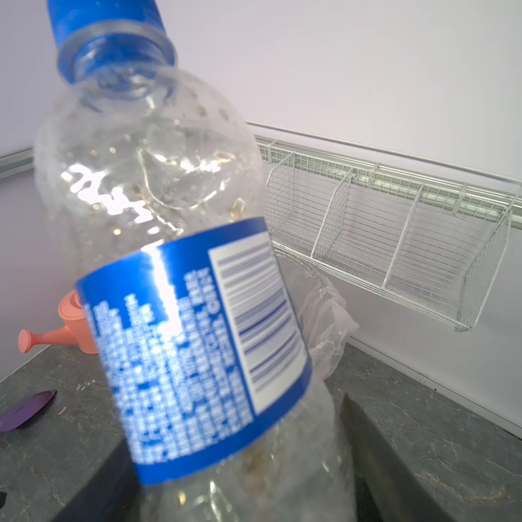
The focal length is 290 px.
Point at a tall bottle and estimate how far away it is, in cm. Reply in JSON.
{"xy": [227, 443], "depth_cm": 5.7}
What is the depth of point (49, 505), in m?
0.480
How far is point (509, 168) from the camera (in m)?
0.385
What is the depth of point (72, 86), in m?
0.071
